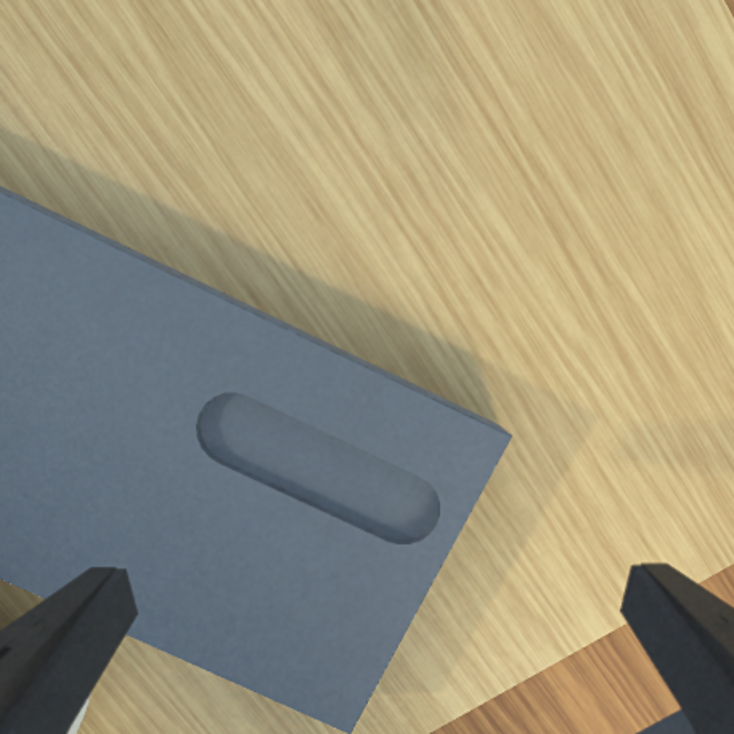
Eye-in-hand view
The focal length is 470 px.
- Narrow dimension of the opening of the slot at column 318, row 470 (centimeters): 2
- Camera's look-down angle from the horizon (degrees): 85
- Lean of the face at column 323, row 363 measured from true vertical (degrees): 90
